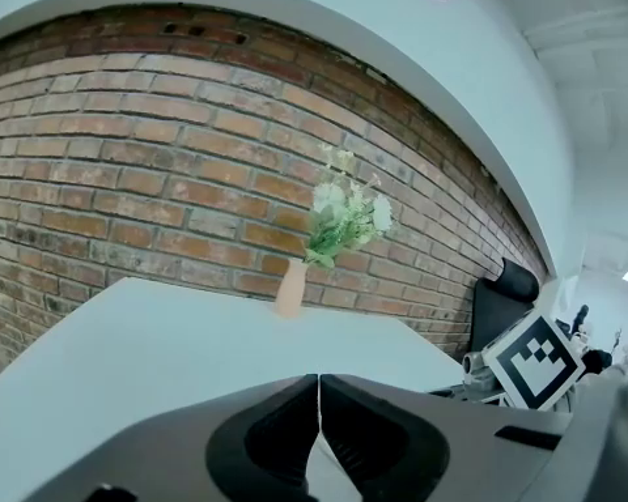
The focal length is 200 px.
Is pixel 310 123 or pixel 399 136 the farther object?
pixel 399 136

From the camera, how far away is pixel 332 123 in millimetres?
458

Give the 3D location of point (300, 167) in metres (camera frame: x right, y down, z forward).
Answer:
(-0.032, -0.195, 0.452)

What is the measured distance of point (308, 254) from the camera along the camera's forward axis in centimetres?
38.7

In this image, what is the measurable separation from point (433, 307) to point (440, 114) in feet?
2.242

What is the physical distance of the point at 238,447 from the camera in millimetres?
36

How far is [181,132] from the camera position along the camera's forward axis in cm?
35.5

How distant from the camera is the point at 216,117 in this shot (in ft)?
1.227

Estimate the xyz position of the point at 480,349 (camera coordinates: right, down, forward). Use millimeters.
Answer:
(755, 419, 659)

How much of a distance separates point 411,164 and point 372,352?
537 millimetres

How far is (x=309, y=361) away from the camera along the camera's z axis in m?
0.283

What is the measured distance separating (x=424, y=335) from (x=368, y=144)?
73.7cm

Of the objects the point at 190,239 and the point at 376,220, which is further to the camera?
the point at 190,239

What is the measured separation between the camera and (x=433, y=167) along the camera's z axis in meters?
0.579

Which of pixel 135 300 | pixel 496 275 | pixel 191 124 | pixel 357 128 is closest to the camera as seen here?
pixel 135 300

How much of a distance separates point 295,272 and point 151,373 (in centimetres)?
30.1

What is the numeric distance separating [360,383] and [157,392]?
0.214 meters

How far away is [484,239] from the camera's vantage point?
745 millimetres

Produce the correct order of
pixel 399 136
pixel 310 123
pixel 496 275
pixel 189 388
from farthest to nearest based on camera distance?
pixel 496 275
pixel 399 136
pixel 310 123
pixel 189 388

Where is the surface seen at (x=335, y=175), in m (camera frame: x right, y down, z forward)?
(0.053, -0.188, 0.483)

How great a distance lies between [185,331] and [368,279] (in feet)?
1.561

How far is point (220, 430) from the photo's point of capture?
0.042 m

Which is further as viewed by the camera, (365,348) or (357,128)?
(357,128)
